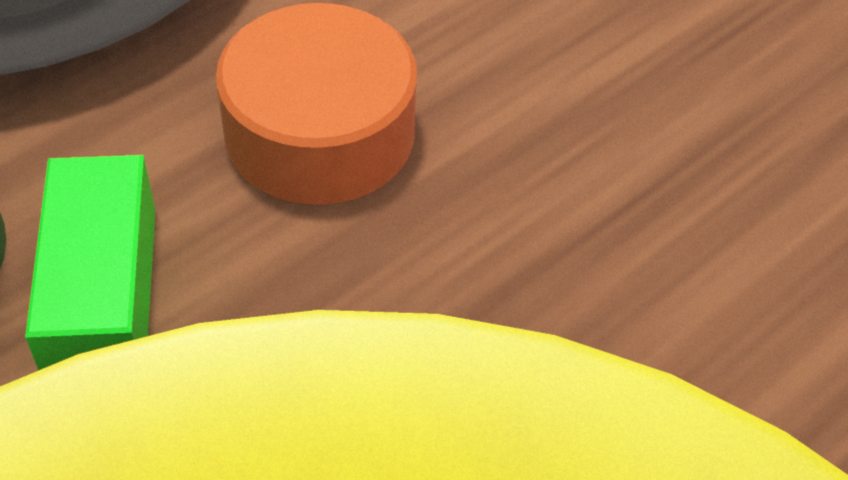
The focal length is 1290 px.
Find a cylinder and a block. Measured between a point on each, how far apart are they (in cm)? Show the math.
Cylinder: at (317, 102), depth ~ 28.0 cm
Block: at (91, 257), depth ~ 25.6 cm
Gap in the image plane ~ 5.4 cm
Depth gap = 28.0 - 25.6 = 2.4 cm
Total distance = sqrt(gap in the image plane**2 + depth gap**2) = sqrt(5.4**2 + 2.4**2) = 5.9 cm
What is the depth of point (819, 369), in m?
0.27
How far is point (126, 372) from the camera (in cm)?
23.6
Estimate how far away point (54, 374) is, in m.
0.23
